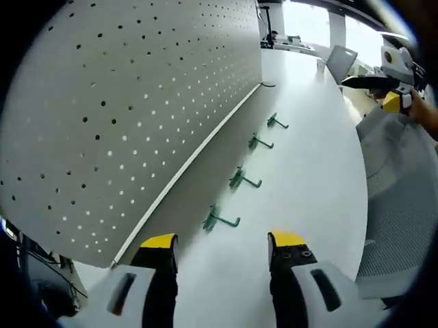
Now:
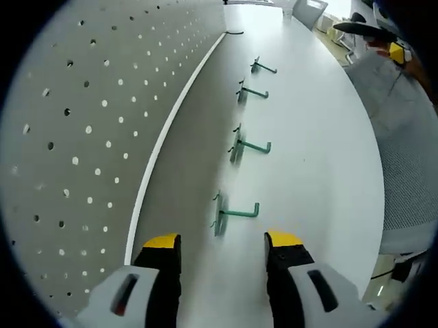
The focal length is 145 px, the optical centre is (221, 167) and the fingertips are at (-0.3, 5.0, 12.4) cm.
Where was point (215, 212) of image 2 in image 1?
[208, 214]
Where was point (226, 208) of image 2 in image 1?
[217, 214]
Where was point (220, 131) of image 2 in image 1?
[229, 165]
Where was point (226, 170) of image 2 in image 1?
[225, 191]
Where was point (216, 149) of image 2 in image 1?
[221, 177]
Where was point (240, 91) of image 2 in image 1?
[252, 140]
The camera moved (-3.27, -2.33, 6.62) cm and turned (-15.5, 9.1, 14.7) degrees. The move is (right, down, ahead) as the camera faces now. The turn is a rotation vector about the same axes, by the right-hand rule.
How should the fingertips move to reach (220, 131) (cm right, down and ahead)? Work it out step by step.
Same point in image 1: (229, 165)
Lens distortion: small
With the camera's turn undone = (229, 165) rotated by (15.5, -9.1, -14.7) degrees = (200, 126)
Disparity in x = 200 - 220 = -20 px
Pixels from centre = 200 - 221 = -21 px
Depth = (focal length * move right - pixels from centre * move ahead) / disparity = (145 * (-3.27) - (-21) * 6.62) / (-20) = (-474.15 - (-139.02)) / (-20) = -335.13 / (-20) = 16.8 cm
Right of the camera = (x - centre x) * depth / focal length = (220 - 221) * 16.8 / 145 = -0.1 cm
Down from the camera = (y - centre y) * depth / focal length = (131 - 167) * 16.8 / 145 = -4.2 cm
Offset = (right, down, depth) - fingertips = (-0.1, -4.2, 16.8) - (-0.3, 5.0, 12.4) = (0.2, -9.2, 4.4) cm
Would the fingertips close on that exact spot? no
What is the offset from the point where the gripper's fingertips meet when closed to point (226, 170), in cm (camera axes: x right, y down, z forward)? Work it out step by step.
Same point in image 1: (225, 191)
Lens distortion: small
With the camera's turn undone = (225, 191) rotated by (15.5, -9.1, -14.7) degrees = (203, 153)
Disparity in x = 203 - 226 = -23 px
Pixels from centre = 203 - 221 = -18 px
Depth = (focal length * move right - pixels from centre * move ahead) / disparity = (145 * (-3.27) - (-18) * 6.62) / (-23) = (-474.15 - (-119.16)) / (-23) = -354.99 / (-23) = 15.4 cm
Right of the camera = (x - centre x) * depth / focal length = (226 - 221) * 15.4 / 145 = 0.5 cm
Down from the camera = (y - centre y) * depth / focal length = (170 - 167) * 15.4 / 145 = 0.3 cm
Offset = (right, down, depth) - fingertips = (0.5, 0.3, 15.4) - (-0.3, 5.0, 12.4) = (0.8, -4.7, 3.0) cm
Would the fingertips close on that exact spot? no
